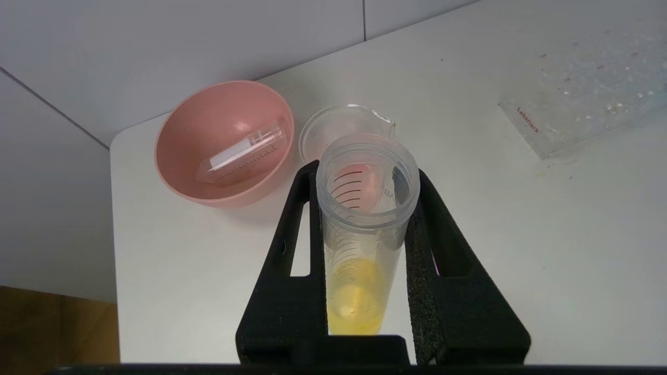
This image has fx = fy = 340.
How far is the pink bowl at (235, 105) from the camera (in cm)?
36.2
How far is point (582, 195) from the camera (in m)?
0.351
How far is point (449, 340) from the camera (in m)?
0.065
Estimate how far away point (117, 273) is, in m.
0.386
